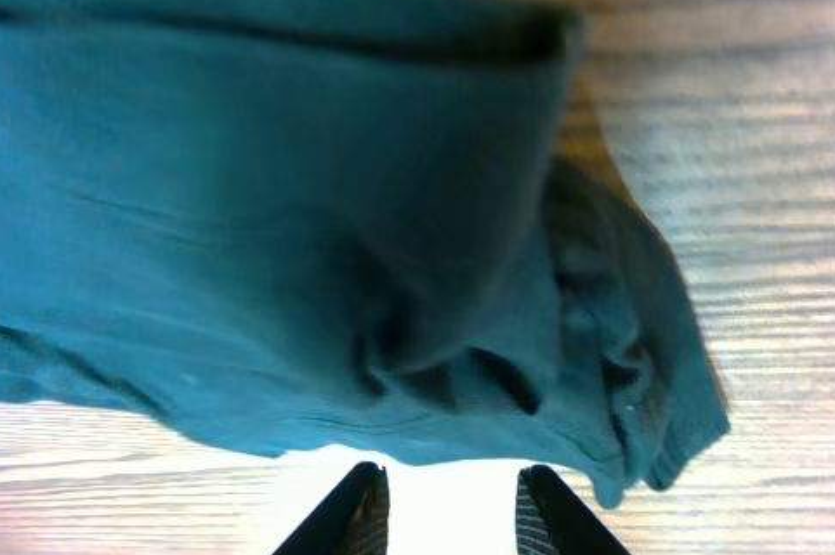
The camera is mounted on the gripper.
Along the camera's viewing axis, the cloth located at (256,240) is 5.2 inches out.
Measured left/right from the fingertips, the cloth located at (256,240) sits 1.8 inches left.
Viewed through the wrist-mounted camera, the cloth located at (256,240) is displaced vertically from the gripper's boresight by 1.0 inches up.
